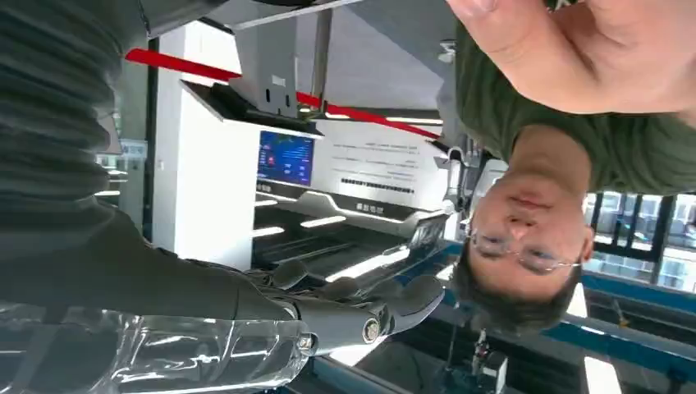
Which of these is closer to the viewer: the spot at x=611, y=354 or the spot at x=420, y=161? That's the spot at x=611, y=354.
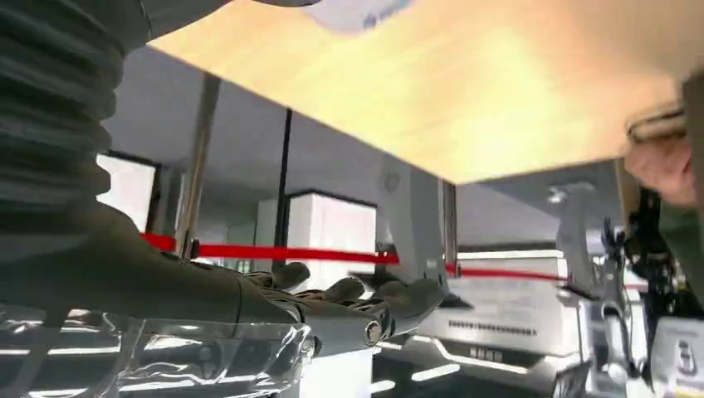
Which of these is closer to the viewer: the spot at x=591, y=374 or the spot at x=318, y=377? That's the spot at x=318, y=377.
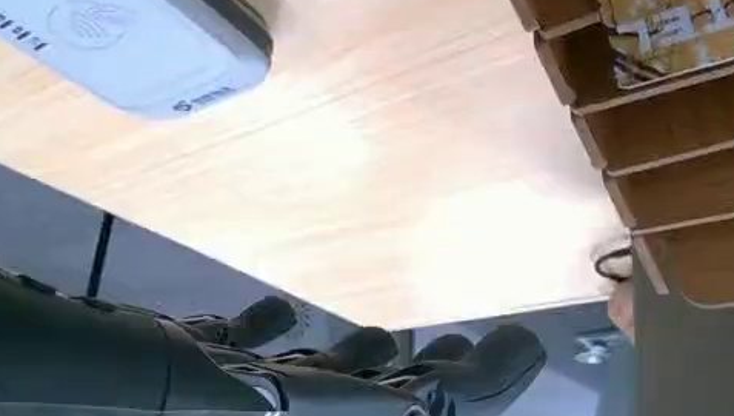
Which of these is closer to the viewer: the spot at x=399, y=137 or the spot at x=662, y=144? That's the spot at x=662, y=144.
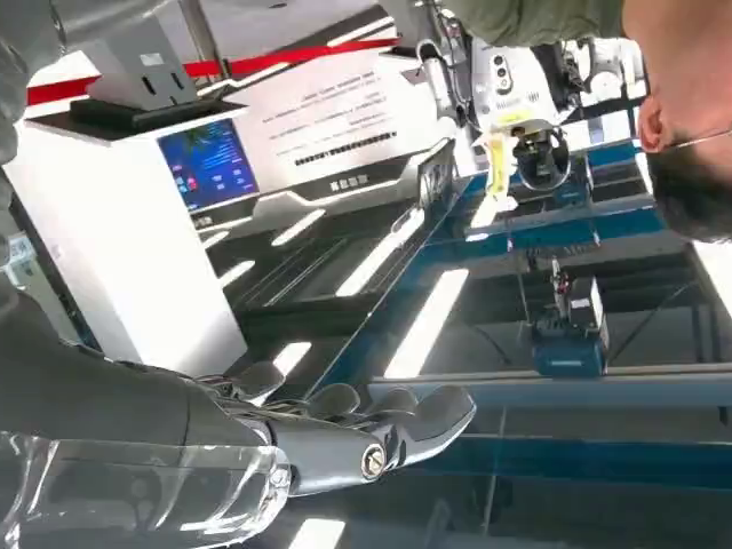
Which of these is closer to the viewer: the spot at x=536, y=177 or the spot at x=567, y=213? That's the spot at x=536, y=177.
